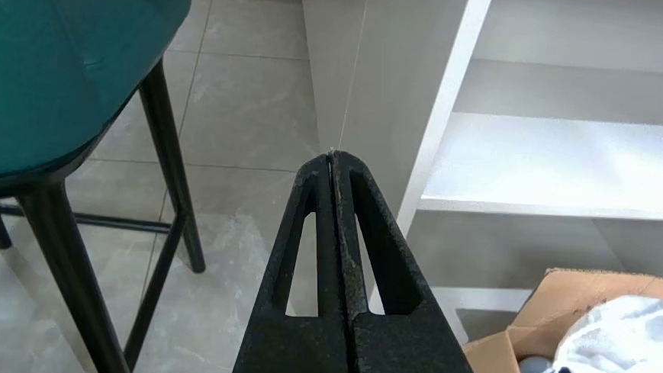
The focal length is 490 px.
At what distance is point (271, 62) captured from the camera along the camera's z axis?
1.656m

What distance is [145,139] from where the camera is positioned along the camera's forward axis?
4.153ft

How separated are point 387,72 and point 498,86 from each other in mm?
217

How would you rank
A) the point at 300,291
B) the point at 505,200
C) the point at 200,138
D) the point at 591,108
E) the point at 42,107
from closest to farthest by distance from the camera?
1. the point at 42,107
2. the point at 505,200
3. the point at 591,108
4. the point at 300,291
5. the point at 200,138

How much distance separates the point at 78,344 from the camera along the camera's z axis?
82.0cm

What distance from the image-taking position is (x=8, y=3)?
0.266 metres

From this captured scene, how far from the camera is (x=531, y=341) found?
0.728 metres

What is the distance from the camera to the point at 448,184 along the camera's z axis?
1.781 ft

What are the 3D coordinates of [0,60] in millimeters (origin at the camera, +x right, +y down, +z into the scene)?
(-203, -77, 283)

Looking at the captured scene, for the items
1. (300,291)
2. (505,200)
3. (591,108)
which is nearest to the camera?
(505,200)

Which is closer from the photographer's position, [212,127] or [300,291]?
[300,291]

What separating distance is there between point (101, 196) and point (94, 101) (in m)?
0.801

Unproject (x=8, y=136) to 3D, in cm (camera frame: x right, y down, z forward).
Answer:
(-22.5, -3.5, 32.3)

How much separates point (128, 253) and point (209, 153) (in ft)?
1.221

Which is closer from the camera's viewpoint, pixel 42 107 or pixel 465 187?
pixel 42 107

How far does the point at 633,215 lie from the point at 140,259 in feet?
2.755

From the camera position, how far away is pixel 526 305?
673mm

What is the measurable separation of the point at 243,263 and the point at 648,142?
0.719m

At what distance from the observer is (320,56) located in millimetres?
1279

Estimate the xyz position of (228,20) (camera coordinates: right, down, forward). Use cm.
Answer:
(-39.5, -63.1, 184.3)

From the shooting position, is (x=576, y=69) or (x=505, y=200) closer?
(x=505, y=200)

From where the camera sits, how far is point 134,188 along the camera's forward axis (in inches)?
44.56

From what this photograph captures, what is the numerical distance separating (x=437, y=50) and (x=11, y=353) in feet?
2.728
